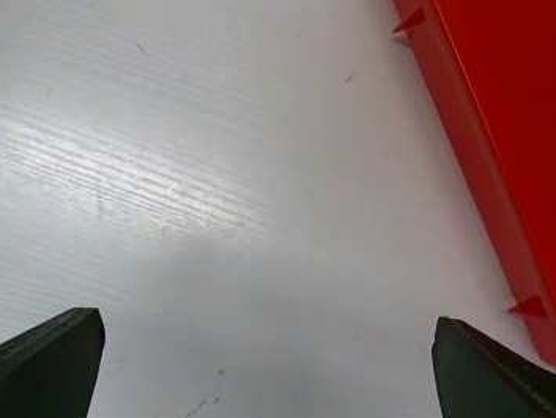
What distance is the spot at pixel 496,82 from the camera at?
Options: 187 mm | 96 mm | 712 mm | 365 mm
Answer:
365 mm
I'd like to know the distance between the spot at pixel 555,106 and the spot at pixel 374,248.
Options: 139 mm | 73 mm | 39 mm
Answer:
139 mm
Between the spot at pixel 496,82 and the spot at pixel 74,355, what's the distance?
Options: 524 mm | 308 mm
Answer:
308 mm
